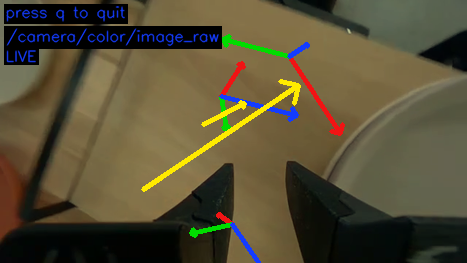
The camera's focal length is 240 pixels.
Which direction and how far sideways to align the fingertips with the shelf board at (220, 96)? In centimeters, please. 2.3cm to the left
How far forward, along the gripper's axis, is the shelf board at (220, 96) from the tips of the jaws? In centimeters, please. 6.6cm
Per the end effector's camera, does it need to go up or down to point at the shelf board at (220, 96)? Up
